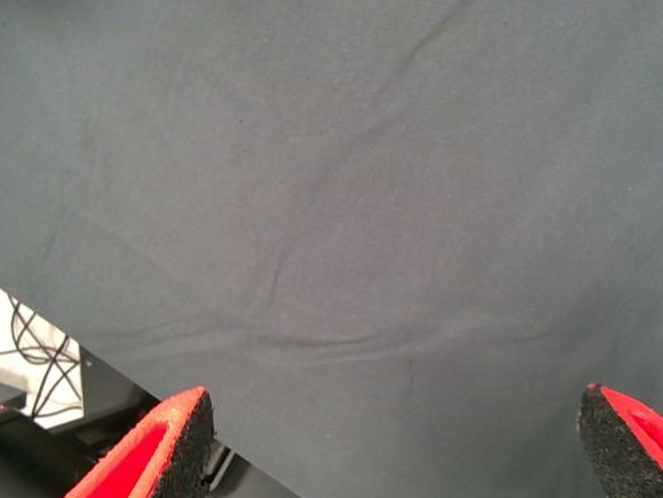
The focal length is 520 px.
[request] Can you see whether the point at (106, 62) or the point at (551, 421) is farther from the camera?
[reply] The point at (106, 62).
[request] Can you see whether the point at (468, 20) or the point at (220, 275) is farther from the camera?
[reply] The point at (220, 275).
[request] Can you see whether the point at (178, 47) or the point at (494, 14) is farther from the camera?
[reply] The point at (178, 47).
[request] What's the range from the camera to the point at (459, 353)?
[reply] Around 22.5 centimeters.
